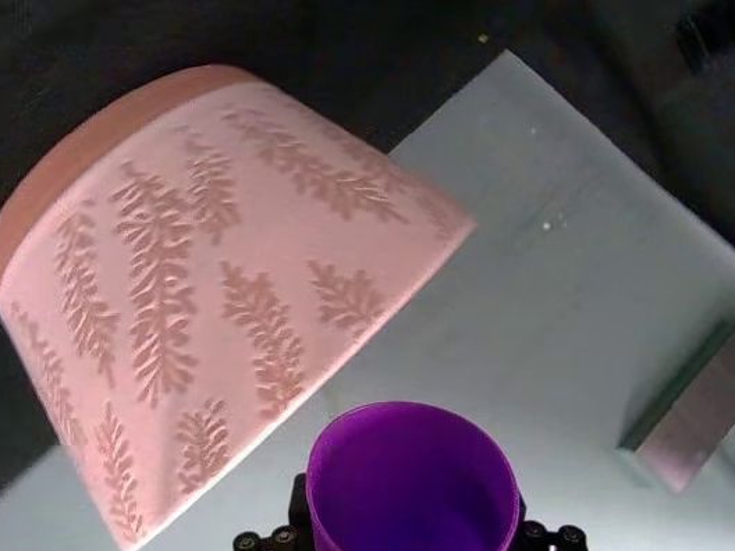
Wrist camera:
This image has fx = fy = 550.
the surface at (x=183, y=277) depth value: 10.6 centimeters
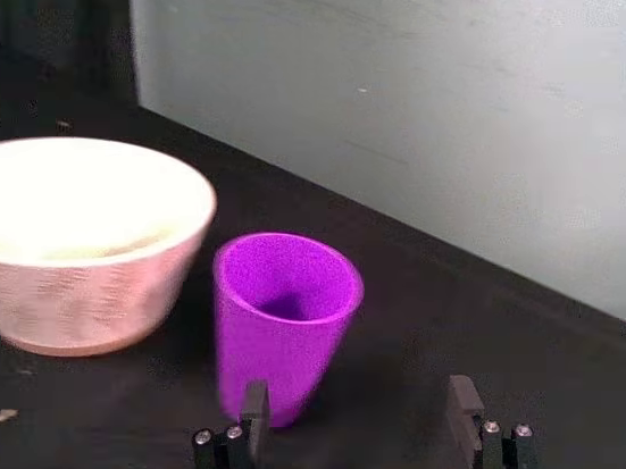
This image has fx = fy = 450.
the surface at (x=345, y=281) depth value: 21.5 centimeters
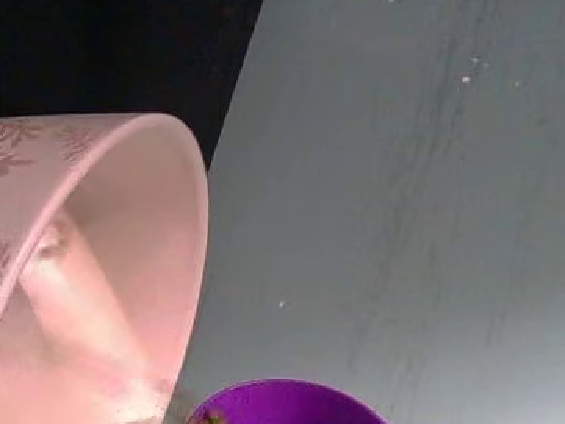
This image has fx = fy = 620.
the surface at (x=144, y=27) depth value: 30.5 centimeters
